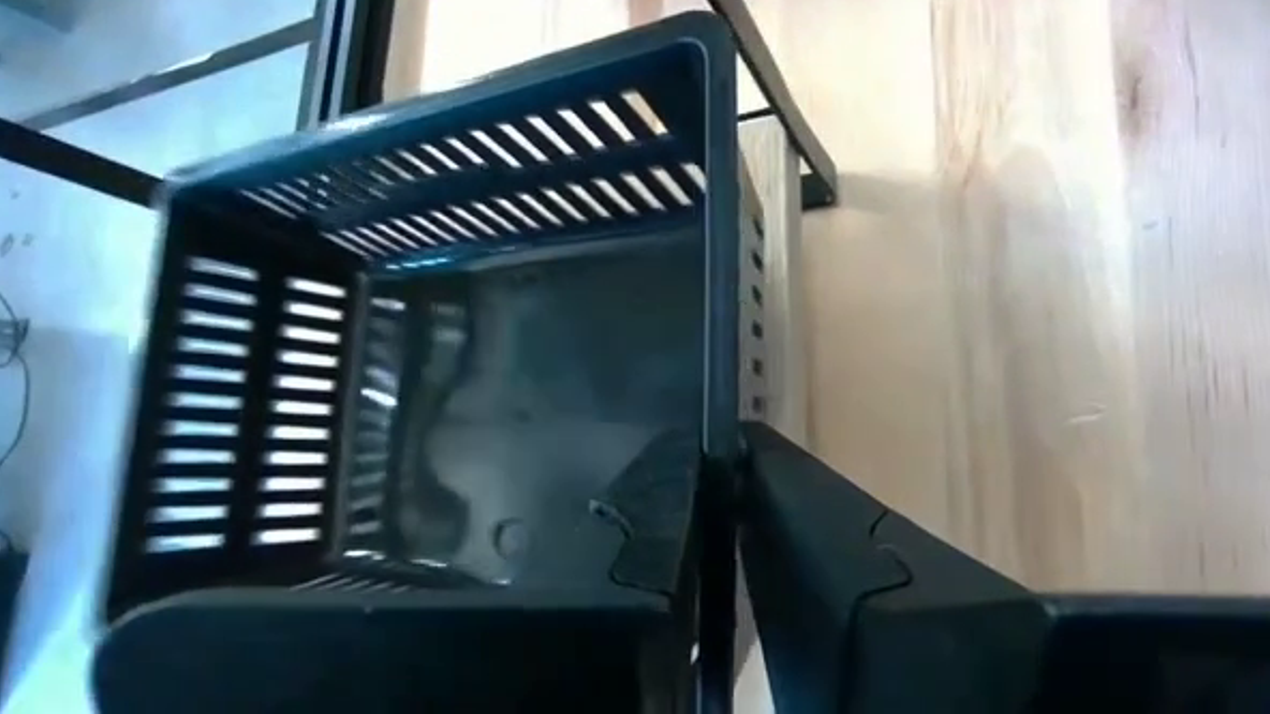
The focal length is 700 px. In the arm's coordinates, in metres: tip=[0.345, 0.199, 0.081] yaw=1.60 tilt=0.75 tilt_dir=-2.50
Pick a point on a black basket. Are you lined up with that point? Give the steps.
Black basket: pixel (449, 380)
Spot straight below the gripper: (868, 477)
Offset right in the image ~ -0.098 m
Offset up in the image ~ 0.026 m
Image right, in the arm's axes = (cos(yaw), sin(yaw)) = (cos(1.60), sin(1.60)) = (-0.029, 1.000)
Image up, in the arm's axes = (-sin(yaw), cos(yaw)) = (-1.000, -0.029)
Move = offset right * image right + offset up * image up = -0.098 * (-0.029, 1.000) + 0.026 * (-1.000, -0.029) = (-0.023, -0.099) m
Target = tip + move = (0.345, 0.199) + (-0.023, -0.099) = (0.322, 0.100) m
Length of the move = sqrt((-0.023)**2 + (-0.099)**2) = 0.102 m
Lined up (within 0.02 m)? 0.102 >= 0.02, so no
